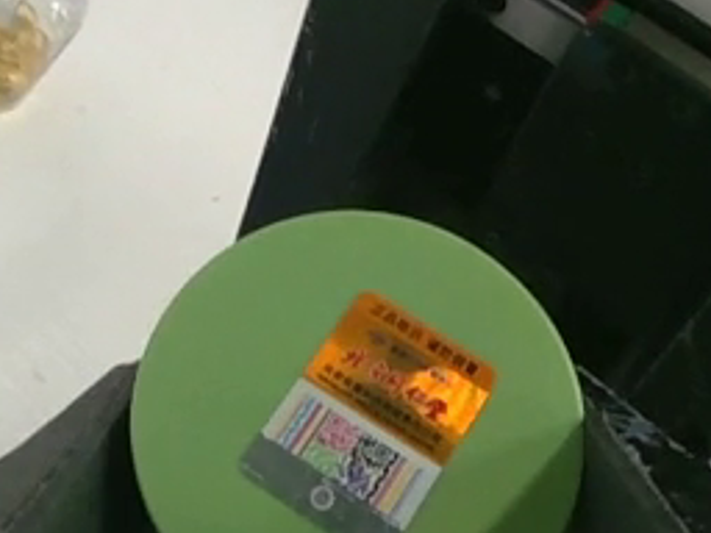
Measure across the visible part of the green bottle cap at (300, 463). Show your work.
Real size: about 4.8 cm
Endpoints: (153, 519), (571, 362)
Size in the image = sqrt((571 - 153)^2 + (519 - 362)^2) = 447 px
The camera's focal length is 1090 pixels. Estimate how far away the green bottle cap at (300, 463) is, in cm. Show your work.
Distance = focal length * real size / size in the image = 1090 * 4.8 / 447 = 11.7 cm
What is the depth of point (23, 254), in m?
0.487
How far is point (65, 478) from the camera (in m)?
0.101
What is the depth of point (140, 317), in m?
0.511
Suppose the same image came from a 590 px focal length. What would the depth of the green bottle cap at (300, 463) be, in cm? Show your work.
Distance = focal length * real size / size in the image = 590 * 4.8 / 447 = 6.3 cm
